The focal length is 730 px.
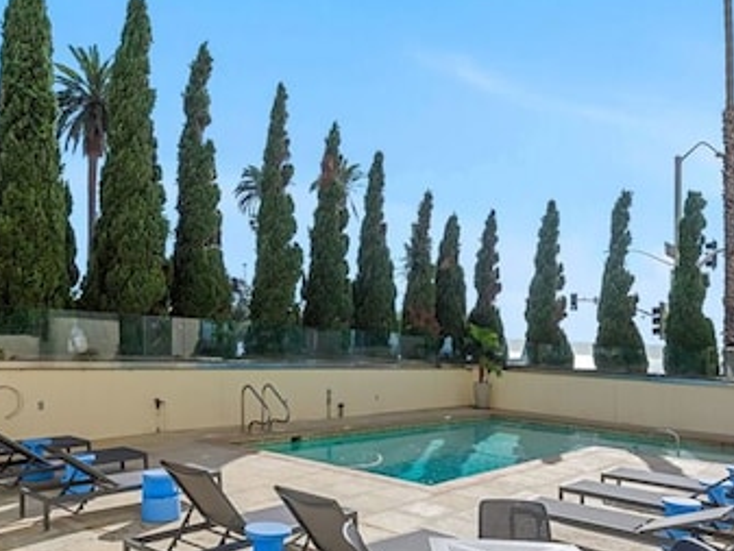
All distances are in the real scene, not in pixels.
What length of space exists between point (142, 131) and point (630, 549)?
14.6 m

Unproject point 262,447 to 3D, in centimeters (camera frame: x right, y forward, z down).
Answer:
(-175, 1239, 289)

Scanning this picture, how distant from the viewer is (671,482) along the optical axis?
783 cm

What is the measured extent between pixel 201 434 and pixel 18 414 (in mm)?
2979

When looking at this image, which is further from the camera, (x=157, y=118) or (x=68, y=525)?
(x=157, y=118)

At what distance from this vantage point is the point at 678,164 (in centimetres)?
1932

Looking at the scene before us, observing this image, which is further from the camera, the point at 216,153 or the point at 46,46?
the point at 216,153

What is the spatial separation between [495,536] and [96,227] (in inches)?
599

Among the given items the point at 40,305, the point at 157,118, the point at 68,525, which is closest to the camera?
the point at 68,525

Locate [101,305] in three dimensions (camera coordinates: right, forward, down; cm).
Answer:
(-615, 1709, 70)

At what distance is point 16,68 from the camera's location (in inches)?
592

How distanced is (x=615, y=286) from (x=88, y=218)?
60.1 ft

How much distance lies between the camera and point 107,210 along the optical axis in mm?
17152

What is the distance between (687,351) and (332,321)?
10.2 m

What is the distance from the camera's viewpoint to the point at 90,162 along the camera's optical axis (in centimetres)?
2682

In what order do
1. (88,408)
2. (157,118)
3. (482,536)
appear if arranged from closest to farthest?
(482,536), (88,408), (157,118)

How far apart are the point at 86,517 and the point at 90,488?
1.67 feet

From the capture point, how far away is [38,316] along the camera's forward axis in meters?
12.0

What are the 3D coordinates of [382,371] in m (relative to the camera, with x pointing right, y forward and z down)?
(0.39, 18.12, 2.37)

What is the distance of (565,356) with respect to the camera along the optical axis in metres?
19.2

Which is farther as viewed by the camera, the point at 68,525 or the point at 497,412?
the point at 497,412

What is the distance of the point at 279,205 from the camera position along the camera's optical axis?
860 inches

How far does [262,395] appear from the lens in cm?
1513
